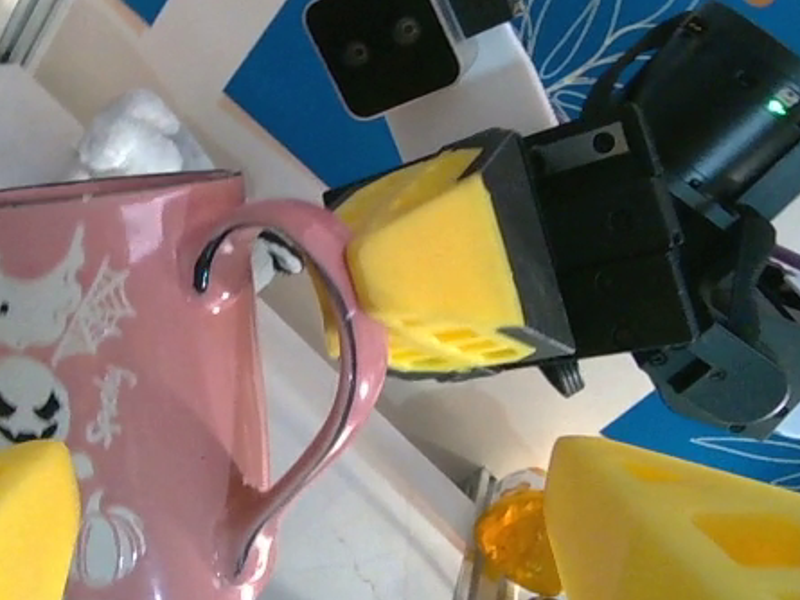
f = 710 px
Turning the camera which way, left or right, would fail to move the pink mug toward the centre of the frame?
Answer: Right.
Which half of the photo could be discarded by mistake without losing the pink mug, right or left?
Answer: Right.
